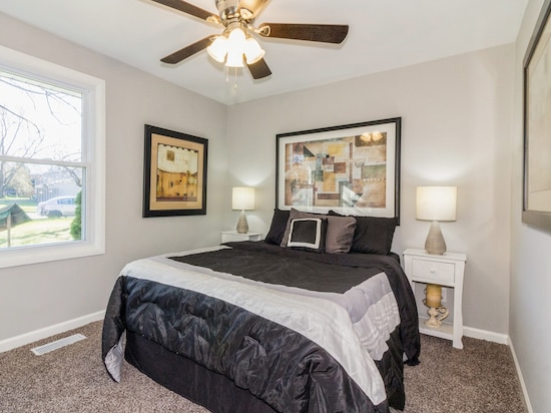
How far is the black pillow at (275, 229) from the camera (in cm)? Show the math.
Opposite edges: (283, 210), (271, 244)
Physical size ≈ 37.7 cm
Size in the image = √((283 - 271)² + (244 - 210)²) = 36 px
Focal length ≈ 330 px
Distance = focal length × physical size / size in the image = 330 × 37.7 / 36 = 345.6 cm
